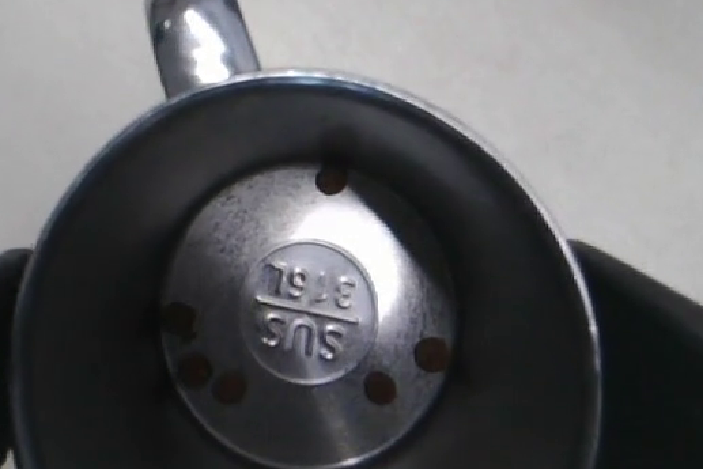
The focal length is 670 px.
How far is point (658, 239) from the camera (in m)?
0.171
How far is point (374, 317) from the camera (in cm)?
13.3
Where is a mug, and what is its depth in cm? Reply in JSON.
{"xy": [297, 286], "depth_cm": 13.4}
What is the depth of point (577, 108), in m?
0.176
